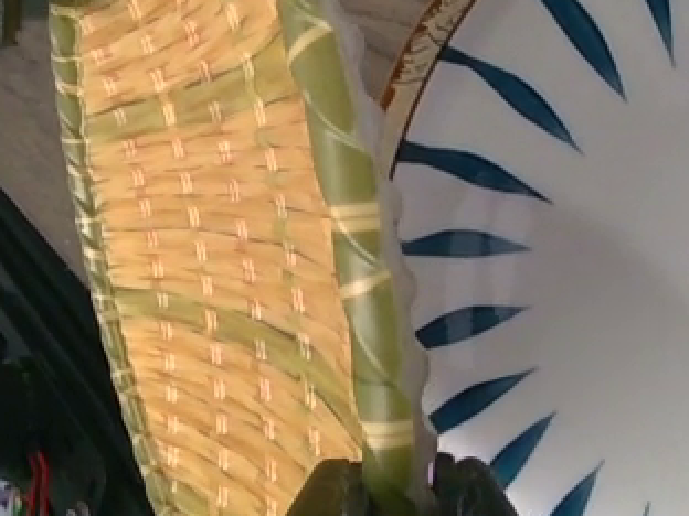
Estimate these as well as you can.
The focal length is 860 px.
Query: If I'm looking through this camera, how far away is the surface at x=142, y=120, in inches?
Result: approximately 7.5 inches
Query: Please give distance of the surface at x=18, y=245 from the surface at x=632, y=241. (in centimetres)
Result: approximately 45.2 centimetres
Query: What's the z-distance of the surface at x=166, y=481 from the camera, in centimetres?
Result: approximately 19.9 centimetres
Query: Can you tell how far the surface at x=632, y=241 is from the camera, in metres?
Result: approximately 0.201 metres
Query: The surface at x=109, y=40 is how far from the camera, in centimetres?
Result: approximately 19.2 centimetres
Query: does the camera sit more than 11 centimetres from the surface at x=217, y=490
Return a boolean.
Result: true
